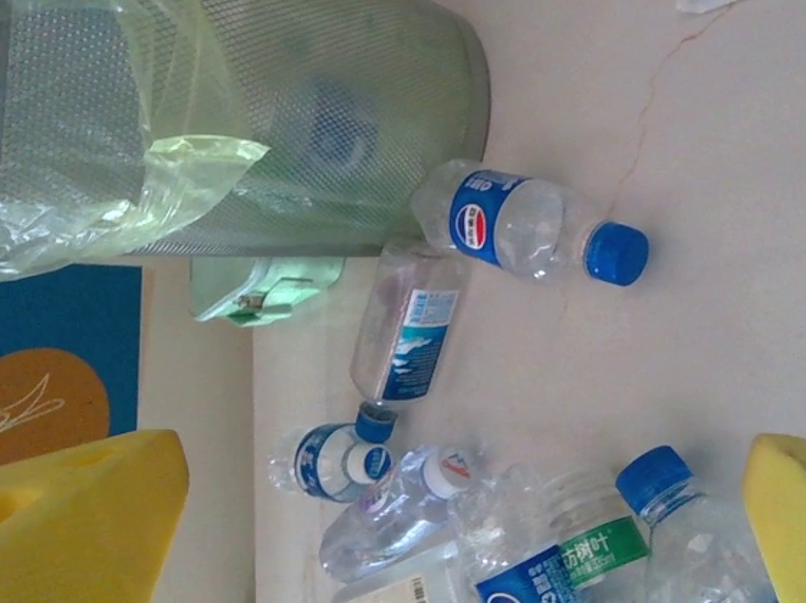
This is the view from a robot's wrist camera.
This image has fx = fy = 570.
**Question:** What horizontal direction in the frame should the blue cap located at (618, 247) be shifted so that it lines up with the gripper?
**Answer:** Left.

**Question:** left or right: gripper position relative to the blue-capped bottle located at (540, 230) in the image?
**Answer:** Left.

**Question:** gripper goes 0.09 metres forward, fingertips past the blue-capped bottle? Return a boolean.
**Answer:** False

